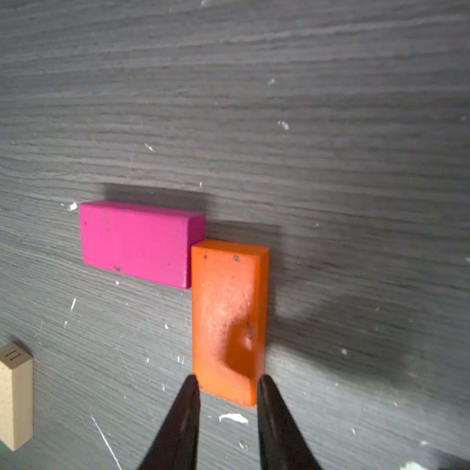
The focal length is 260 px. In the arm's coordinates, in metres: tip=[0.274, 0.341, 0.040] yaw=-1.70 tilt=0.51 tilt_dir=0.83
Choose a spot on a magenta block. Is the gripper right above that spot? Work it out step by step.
Magenta block: pixel (135, 244)
Going straight down, the gripper lands at: (242, 375)
Error right in the image: about -0.050 m
Error up in the image: about 0.044 m
Image right, in the arm's axes = (cos(yaw), sin(yaw)) = (cos(-1.70), sin(-1.70)) = (-0.129, -0.992)
Image up, in the arm's axes = (-sin(yaw), cos(yaw)) = (0.992, -0.129)
Move = error right * image right + error up * image up = -0.050 * (-0.129, -0.992) + 0.044 * (0.992, -0.129) = (0.050, 0.044) m
Target = tip + move = (0.274, 0.341) + (0.050, 0.044) = (0.324, 0.385) m
Length of the move = sqrt(0.050^2 + 0.044^2) = 0.067 m
Lined up (within 0.02 m)? 0.067 >= 0.02, so no
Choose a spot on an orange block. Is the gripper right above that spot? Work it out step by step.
Orange block: pixel (228, 317)
Going straight down, the gripper lands at: (242, 375)
Error right in the image: about -0.006 m
Error up in the image: about 0.021 m
Image right, in the arm's axes = (cos(yaw), sin(yaw)) = (cos(-1.70), sin(-1.70)) = (-0.129, -0.992)
Image up, in the arm's axes = (-sin(yaw), cos(yaw)) = (0.992, -0.129)
Move = error right * image right + error up * image up = -0.006 * (-0.129, -0.992) + 0.021 * (0.992, -0.129) = (0.022, 0.003) m
Target = tip + move = (0.274, 0.341) + (0.022, 0.003) = (0.296, 0.344) m
Length of the move = sqrt(0.022^2 + 0.003^2) = 0.022 m
Lined up (within 0.02 m)? 0.022 >= 0.02, so no
